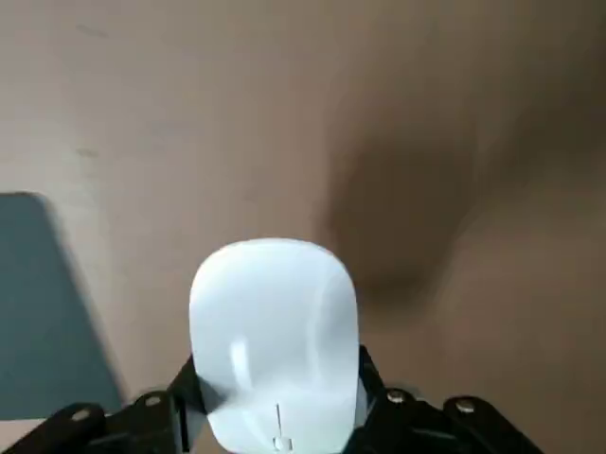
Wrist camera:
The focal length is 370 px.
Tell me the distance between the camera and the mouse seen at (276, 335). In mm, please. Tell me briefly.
I'd say 124 mm.
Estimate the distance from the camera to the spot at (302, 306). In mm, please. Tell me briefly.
About 120 mm from the camera.
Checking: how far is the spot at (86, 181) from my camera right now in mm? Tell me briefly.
It's 182 mm away.
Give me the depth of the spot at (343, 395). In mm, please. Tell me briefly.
Maybe 132 mm.
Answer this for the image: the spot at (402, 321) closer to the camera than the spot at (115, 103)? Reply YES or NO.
NO
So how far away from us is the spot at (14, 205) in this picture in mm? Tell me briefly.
Depth: 187 mm.
